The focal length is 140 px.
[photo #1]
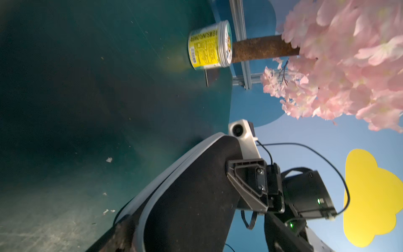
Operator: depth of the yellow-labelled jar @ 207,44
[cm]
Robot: 29.8 centimetres
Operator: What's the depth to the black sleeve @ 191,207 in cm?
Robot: 11.4 centimetres
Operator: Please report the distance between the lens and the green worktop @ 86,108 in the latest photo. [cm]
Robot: 14.4 centimetres
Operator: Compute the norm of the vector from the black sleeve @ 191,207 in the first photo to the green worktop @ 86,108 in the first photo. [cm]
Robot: 13.8 centimetres
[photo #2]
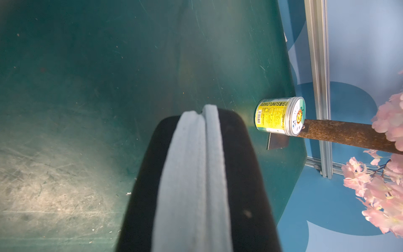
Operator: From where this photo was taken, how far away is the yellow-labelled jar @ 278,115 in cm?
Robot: 31.0 centimetres
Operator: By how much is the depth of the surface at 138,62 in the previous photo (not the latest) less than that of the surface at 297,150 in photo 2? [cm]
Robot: 39.8 centimetres
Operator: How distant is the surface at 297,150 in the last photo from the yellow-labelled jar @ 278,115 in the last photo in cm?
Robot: 38.7 centimetres
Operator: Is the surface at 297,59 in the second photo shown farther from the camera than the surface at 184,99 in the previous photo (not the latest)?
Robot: yes
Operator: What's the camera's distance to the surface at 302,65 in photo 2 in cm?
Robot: 38.3 centimetres
